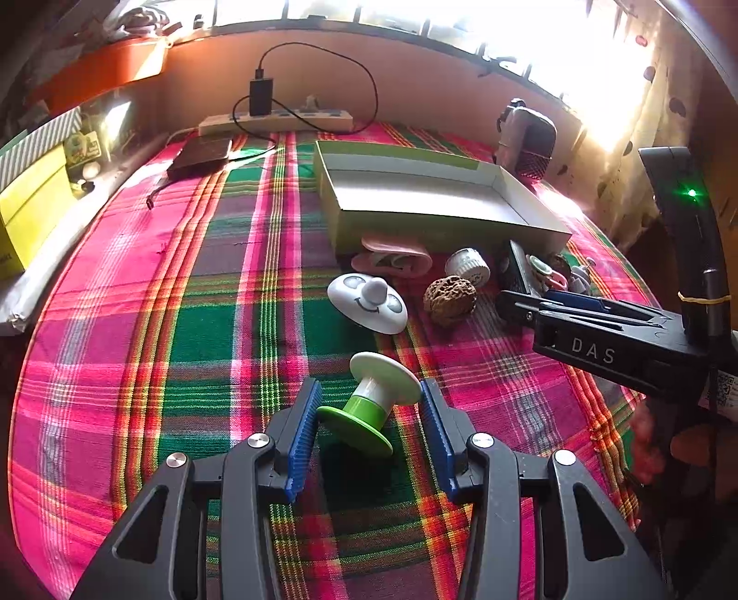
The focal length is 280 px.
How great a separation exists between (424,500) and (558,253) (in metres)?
0.271

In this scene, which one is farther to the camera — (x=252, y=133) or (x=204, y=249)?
(x=252, y=133)

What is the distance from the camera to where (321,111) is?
39.7 cm

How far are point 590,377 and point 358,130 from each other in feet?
1.531

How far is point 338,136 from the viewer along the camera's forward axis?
14.83 inches

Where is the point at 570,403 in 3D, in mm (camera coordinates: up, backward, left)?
(-58, -144, -131)

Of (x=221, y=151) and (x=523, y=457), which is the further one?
(x=221, y=151)

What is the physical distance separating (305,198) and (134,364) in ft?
0.627

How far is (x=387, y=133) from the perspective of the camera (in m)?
0.438

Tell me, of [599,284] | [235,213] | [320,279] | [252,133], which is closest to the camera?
[320,279]

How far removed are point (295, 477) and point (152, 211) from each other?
0.264 meters

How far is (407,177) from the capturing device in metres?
0.293

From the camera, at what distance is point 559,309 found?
0.376 ft

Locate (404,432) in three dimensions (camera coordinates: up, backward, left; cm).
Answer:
(-5.5, -12.3, -1.6)

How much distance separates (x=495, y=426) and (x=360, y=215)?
14.2 centimetres

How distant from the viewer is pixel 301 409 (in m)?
0.094

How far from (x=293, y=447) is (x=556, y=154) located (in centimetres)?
92.0

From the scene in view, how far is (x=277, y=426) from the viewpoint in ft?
0.277

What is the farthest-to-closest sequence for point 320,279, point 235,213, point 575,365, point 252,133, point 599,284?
point 252,133 → point 599,284 → point 235,213 → point 320,279 → point 575,365

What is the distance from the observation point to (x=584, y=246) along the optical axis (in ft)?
1.004

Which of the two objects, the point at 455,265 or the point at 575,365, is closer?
the point at 575,365

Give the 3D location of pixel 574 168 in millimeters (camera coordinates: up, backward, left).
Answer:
(436, -604, -615)

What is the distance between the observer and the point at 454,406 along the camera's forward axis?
133mm
